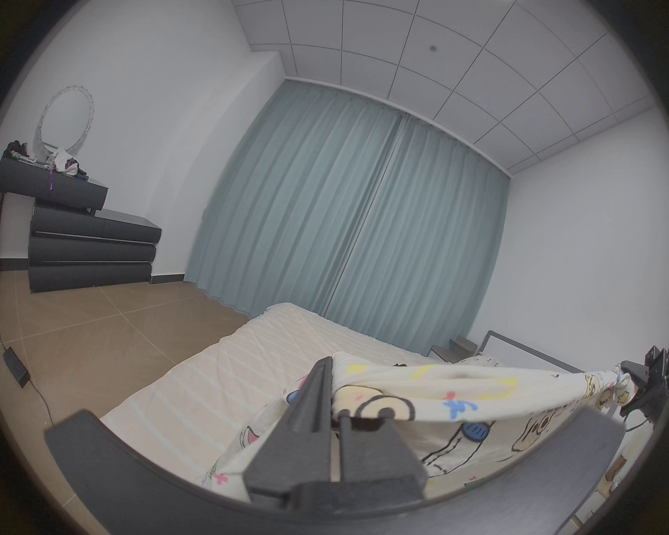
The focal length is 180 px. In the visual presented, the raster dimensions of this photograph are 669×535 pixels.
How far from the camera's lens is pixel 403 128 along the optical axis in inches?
66.91

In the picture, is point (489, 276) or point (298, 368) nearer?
point (298, 368)

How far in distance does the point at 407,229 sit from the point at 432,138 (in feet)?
4.093

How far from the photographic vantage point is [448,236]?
5.639 ft

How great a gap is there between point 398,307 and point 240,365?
1543 mm

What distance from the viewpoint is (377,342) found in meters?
1.383

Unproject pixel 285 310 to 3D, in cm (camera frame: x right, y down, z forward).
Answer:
(-34.9, 31.9, 127.7)

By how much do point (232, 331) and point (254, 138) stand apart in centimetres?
206.7

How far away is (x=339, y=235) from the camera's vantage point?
173.1cm

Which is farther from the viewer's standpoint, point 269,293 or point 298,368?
point 269,293

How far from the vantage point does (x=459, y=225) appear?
1.715 meters

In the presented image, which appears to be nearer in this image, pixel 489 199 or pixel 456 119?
pixel 456 119

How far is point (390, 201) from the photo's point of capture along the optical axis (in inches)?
67.57

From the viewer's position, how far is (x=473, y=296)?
175.3cm

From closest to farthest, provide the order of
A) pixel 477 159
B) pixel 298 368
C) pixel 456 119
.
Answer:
1. pixel 298 368
2. pixel 456 119
3. pixel 477 159

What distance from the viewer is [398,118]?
1704 mm

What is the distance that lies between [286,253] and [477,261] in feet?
6.901

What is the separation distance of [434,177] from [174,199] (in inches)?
104.51

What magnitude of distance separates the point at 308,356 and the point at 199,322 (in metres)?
1.110

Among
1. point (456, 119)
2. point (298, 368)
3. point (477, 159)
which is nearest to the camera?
point (298, 368)

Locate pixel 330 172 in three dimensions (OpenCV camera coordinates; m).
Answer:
(-0.033, -0.961, 1.716)

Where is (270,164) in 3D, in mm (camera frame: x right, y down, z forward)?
(-672, -1094, 1718)

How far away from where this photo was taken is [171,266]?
1.546 metres
